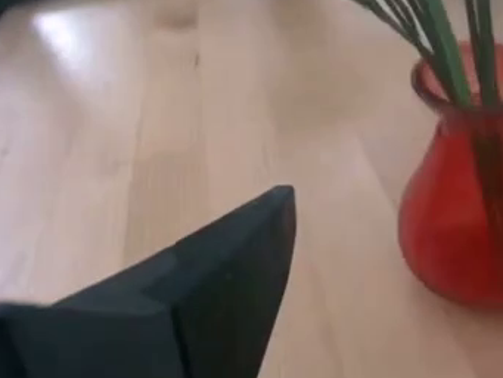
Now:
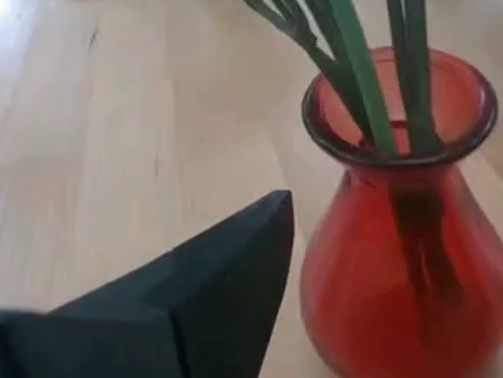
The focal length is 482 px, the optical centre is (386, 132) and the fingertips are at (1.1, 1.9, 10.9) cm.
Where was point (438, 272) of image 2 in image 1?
out of view
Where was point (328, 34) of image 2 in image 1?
[426, 31]
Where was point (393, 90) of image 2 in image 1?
[470, 69]
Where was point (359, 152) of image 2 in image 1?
[448, 104]
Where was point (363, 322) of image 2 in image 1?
[448, 245]
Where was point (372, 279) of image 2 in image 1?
[456, 208]
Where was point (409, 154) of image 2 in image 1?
[481, 107]
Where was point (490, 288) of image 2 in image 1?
out of view
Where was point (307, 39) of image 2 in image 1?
[412, 35]
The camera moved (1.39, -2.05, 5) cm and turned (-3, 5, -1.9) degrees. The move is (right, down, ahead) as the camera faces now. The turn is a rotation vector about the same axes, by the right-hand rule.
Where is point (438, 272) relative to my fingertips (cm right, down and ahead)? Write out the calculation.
In image 1: out of view, so can't triangulate
Estimated depth ≈ 12.7 cm
Right of the camera = (x − centre x) × depth / focal length = (438 − 386) × 12.7 / 482 = 1.4 cm
Down from the camera = (y − centre y) × depth / focal length = (272 − 132) × 12.7 / 482 = 3.7 cm
Offset = (right, down, depth) − fingertips = (1.4, 3.7, 12.7) − (1.1, 1.9, 10.9) = (0.3, 1.8, 1.8) cm
Would closing now pinch that exact spot? no
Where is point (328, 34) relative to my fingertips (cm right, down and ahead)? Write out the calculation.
In image 1: (426, 31)
Lens distortion: small
With the camera's turn undone = (426, 31) rotated by (3, -5, 1.9) degrees = (388, 5)
Parallax in x = 388 − 328 = 60 px
Pixels from centre = 388 − 386 = 2 px
Depth = (focal length × move right − pixels from centre × move ahead) / parallax = (482 × 1.39 − 2 × 5) / 60 = (669.98 − 10) / 60 = 659.98 / 60 = 11.0 cm
Right of the camera = (x − centre x) × depth / focal length = (328 − 386) × 11.0 / 482 = -1.3 cm
Down from the camera = (y − centre y) × depth / focal length = (34 − 132) × 11.0 / 482 = -2.2 cm
Offset = (right, down, depth) − fingertips = (-1.3, -2.2, 11.0) − (1.1, 1.9, 10.9) = (-2.4, -4.1, 0.1) cm
Would closing now pinch that exact spot? no
